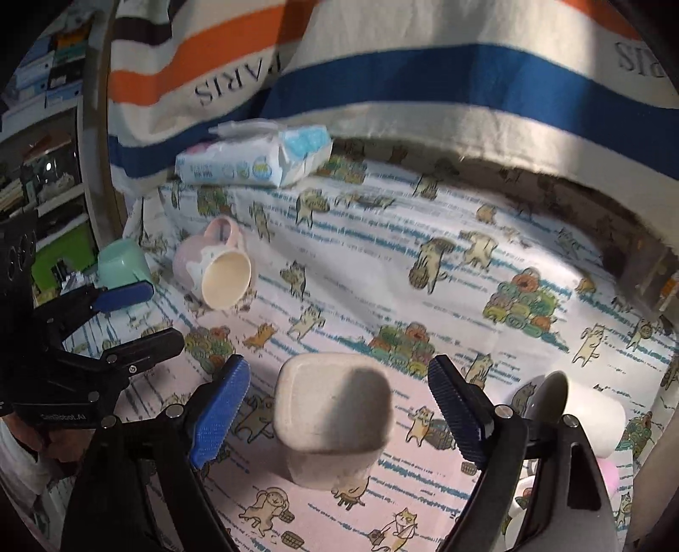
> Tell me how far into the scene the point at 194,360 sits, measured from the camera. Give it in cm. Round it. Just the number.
25
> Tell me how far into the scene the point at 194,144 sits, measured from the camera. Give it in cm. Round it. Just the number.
31
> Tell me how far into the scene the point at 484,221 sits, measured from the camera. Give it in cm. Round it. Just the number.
23
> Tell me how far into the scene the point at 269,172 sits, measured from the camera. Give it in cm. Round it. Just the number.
25
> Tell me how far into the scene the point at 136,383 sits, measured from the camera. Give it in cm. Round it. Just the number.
21
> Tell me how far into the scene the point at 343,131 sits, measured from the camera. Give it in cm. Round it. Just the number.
29
